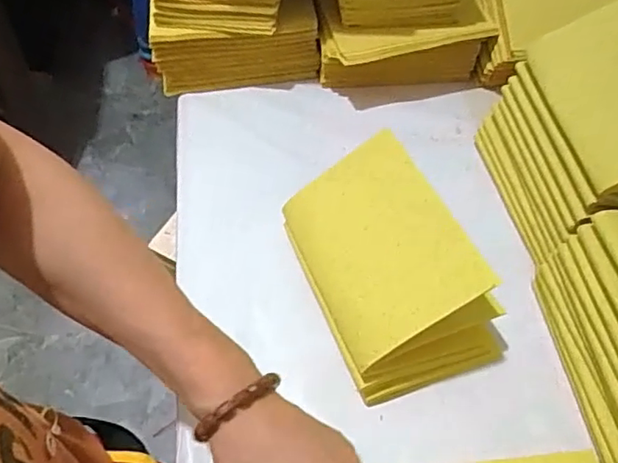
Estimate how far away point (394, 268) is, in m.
0.400
